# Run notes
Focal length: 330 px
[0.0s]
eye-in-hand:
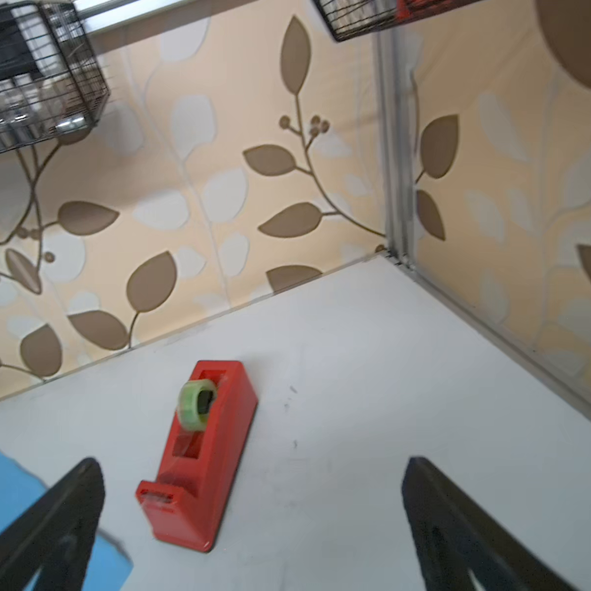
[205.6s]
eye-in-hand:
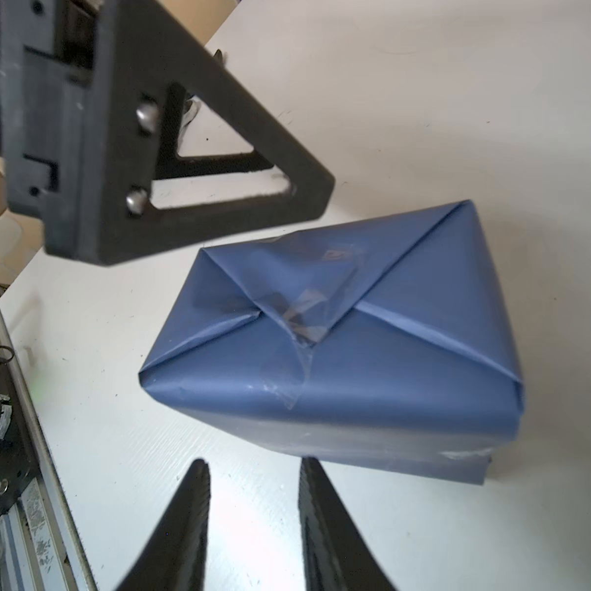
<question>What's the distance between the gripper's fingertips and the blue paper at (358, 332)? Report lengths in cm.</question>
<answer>5.6 cm</answer>
